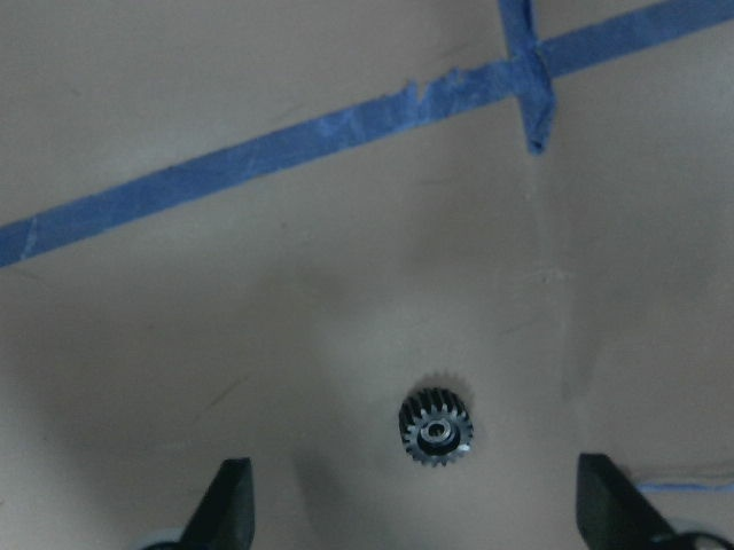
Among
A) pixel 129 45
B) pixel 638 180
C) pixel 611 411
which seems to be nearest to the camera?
pixel 129 45

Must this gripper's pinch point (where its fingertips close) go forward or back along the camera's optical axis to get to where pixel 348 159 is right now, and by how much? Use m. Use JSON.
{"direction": "back", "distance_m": 0.021}

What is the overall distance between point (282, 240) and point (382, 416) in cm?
6.4

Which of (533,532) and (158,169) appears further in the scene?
(533,532)

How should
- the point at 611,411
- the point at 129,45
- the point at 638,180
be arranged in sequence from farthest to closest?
the point at 611,411
the point at 638,180
the point at 129,45

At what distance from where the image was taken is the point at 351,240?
0.15 metres

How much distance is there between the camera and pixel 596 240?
153 millimetres

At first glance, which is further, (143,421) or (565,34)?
(143,421)

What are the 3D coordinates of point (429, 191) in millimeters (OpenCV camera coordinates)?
(16, -22, 144)

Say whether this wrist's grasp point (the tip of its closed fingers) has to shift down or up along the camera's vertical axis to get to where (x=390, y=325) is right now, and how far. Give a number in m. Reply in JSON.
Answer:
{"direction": "up", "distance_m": 0.043}

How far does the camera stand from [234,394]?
15.9 cm

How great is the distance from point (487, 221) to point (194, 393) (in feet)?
0.33

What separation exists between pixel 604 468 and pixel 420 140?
0.316 ft

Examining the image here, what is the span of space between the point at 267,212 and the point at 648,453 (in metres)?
0.15

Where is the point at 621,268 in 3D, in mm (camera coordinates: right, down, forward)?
(73, -2, 156)

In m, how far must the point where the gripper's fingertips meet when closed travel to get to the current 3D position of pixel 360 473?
0.02

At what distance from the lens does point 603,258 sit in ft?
0.51

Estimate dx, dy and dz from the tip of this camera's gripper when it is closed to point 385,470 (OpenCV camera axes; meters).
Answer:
(-0.007, 0.005, 0.011)

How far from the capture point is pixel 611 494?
0.405 ft

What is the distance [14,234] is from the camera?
0.14m

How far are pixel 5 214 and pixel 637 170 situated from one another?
170mm

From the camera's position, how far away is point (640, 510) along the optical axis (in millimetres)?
114

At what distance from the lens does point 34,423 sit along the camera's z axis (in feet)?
0.51

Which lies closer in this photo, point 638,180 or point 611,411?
point 638,180

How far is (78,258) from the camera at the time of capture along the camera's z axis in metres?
0.14

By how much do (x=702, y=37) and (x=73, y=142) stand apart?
16.4 cm

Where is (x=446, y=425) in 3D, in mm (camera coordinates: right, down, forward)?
(23, 46, 161)
